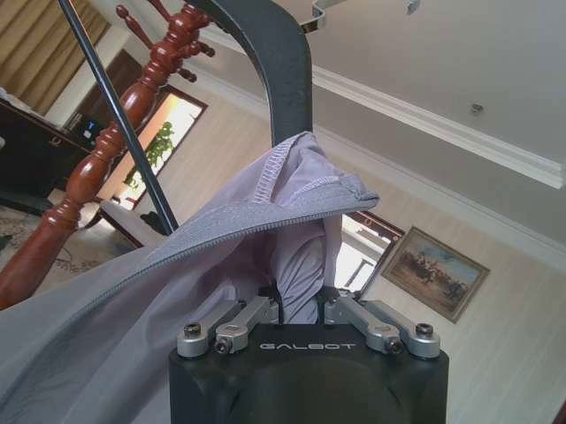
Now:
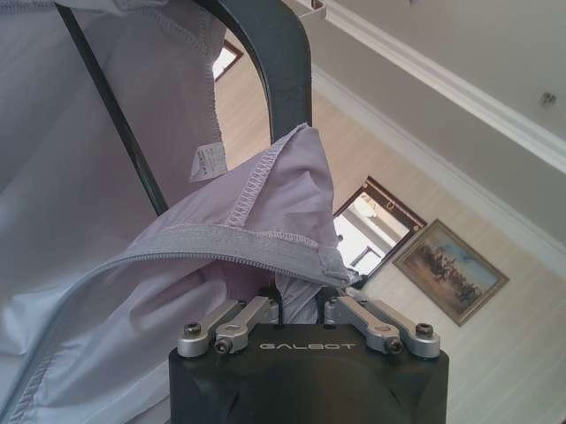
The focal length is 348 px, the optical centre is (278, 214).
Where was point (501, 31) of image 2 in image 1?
[423, 60]
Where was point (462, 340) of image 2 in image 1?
[458, 336]
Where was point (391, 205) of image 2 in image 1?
[369, 221]
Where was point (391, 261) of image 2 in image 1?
[379, 274]
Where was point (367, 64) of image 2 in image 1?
[320, 98]
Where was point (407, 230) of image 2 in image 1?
[388, 241]
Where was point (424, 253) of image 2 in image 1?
[408, 260]
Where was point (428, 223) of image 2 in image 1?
[406, 232]
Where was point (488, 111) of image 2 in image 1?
[433, 125]
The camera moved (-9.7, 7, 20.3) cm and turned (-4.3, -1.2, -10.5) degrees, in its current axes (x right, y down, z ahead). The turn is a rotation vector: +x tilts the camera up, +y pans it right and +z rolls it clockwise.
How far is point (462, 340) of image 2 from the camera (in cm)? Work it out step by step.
Match in image 1: (458, 336)
Lens distortion: small
Corrected for the turn = (458, 336) rotated by (4.3, 1.2, 10.5) degrees = (440, 339)
Shift in x = 440 − 462 = -22 px
Pixels from centre = 440 − 278 = 162 px
Depth = (focal length × move right − pixels from centre × move ahead) ÷ shift = (348 × (-9.7) − 162 × 20.3) ÷ (-22) = (-3375.6 − 3288.6) ÷ (-22) = -6664.2 ÷ (-22) = 302.9 cm
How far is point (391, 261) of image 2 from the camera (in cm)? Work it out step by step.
Match in image 1: (379, 274)
Lens distortion: small
Corrected for the turn = (379, 274) rotated by (4.3, 1.2, 10.5) degrees = (375, 266)
Shift in x = 375 − 391 = -16 px
Pixels from centre = 375 − 278 = 97 px
Depth = (focal length × move right − pixels from centre × move ahead) ÷ shift = (348 × (-9.7) − 97 × 20.3) ÷ (-16) = (-3375.6 − 1969.1) ÷ (-16) = -5344.7 ÷ (-16) = 334.0 cm
